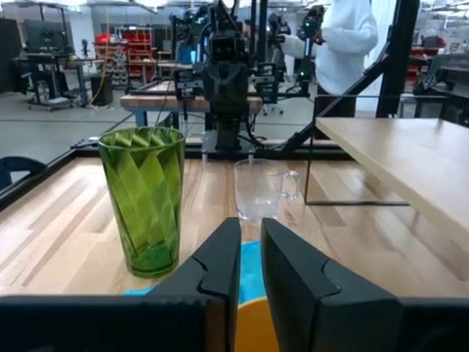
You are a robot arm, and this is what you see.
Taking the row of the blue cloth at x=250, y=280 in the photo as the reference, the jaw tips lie above it.
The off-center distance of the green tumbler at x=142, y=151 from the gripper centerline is 92mm left.
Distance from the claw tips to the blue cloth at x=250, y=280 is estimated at 250mm.
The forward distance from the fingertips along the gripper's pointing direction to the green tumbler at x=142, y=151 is 201mm.
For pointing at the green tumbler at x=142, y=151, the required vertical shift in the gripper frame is down.
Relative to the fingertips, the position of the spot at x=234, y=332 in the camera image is lower.
